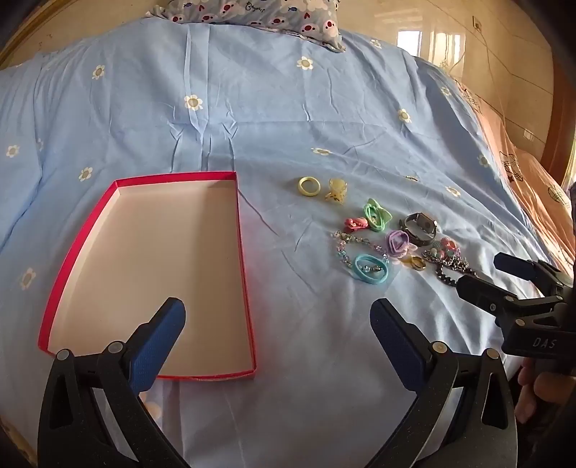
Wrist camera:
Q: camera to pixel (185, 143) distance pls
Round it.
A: Approx. 18 in
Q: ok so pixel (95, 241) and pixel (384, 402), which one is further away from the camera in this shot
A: Pixel (95, 241)
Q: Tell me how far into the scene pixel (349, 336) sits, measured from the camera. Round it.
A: Approx. 7 in
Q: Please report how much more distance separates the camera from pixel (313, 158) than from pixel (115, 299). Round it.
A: Approx. 10 in
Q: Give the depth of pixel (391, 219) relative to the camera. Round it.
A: Approx. 12 in
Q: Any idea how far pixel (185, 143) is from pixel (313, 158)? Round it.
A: Approx. 11 in
